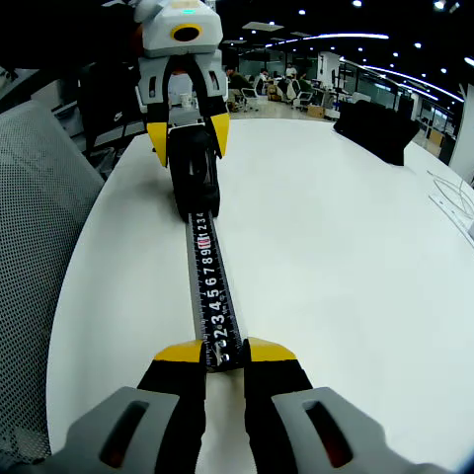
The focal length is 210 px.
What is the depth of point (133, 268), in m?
0.174
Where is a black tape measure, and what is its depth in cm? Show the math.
Pixel: (209, 286)
Endpoints: (193, 295), (228, 287)
Size in the image = √((228 - 193)² + (295 - 287)²) = 36 px
Real size ≈ 2.6 cm
Depth = focal length · real size / size in the image = 210 · 2.6 / 36 = 15.2 cm
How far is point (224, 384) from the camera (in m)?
0.106
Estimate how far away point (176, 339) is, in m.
0.129
